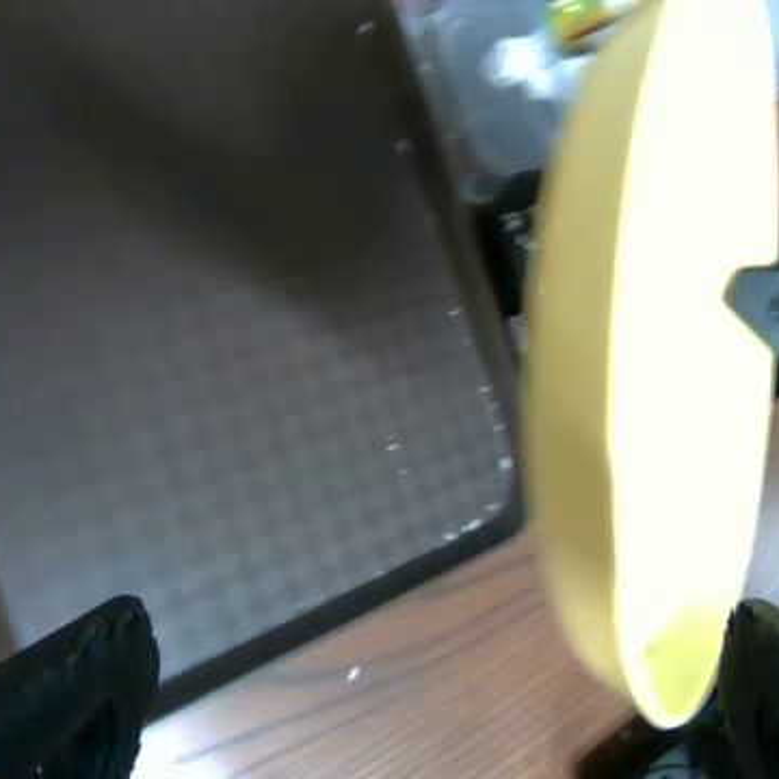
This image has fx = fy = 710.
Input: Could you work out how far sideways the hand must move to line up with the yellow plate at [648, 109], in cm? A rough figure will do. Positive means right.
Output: +4
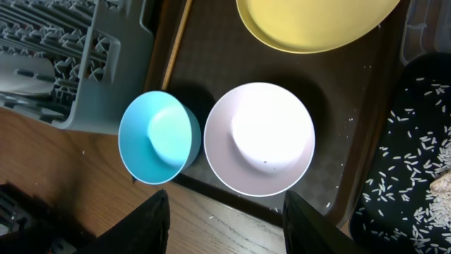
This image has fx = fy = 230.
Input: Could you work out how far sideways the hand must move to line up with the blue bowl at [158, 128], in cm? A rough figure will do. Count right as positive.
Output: -10
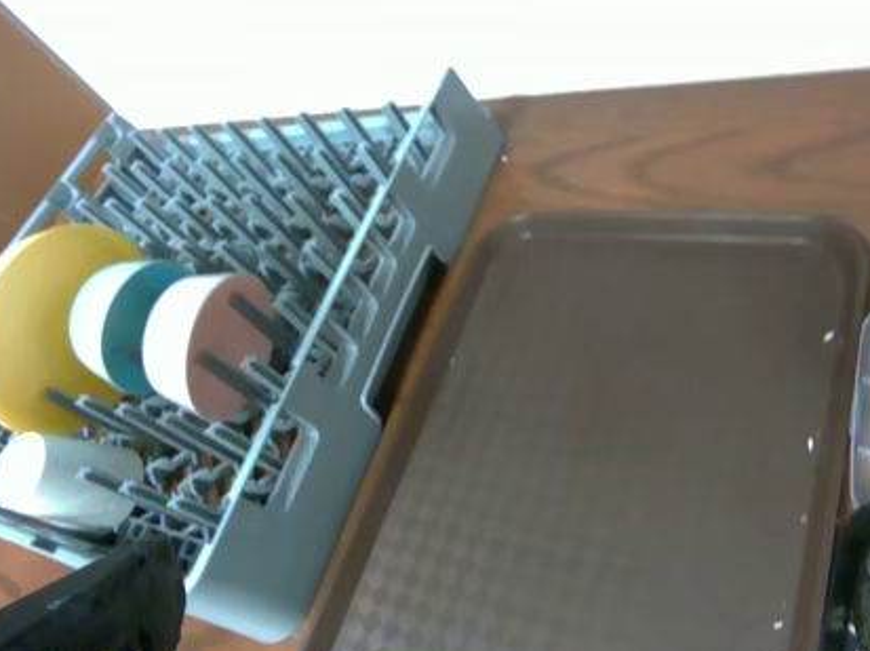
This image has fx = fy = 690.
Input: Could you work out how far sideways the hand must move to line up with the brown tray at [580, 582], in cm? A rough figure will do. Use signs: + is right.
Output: +4
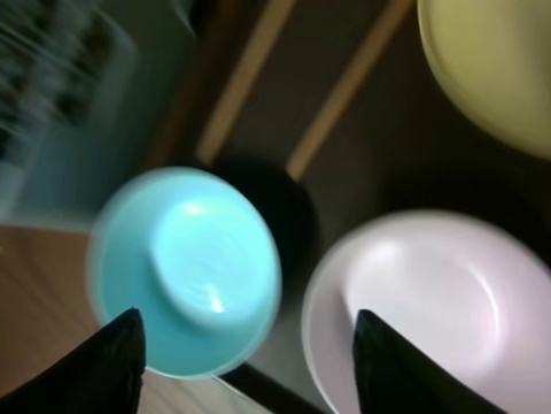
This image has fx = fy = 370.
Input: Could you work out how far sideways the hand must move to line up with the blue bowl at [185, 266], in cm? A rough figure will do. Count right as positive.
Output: -4
